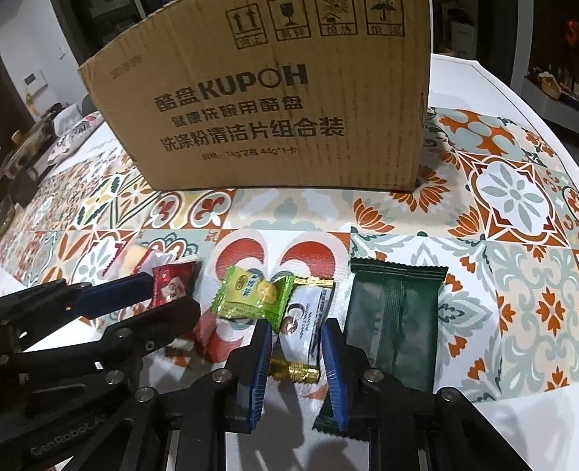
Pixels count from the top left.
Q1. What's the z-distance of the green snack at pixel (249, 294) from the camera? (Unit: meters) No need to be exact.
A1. 0.13m.

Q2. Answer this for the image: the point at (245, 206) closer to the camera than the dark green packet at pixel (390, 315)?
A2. Nope.

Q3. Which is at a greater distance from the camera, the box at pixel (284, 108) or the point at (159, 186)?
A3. The point at (159, 186).

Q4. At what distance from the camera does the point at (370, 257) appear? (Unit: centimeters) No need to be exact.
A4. 15cm.

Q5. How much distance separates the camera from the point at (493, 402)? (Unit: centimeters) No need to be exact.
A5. 8cm.

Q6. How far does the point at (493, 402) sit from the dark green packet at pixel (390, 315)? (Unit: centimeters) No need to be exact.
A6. 8cm.

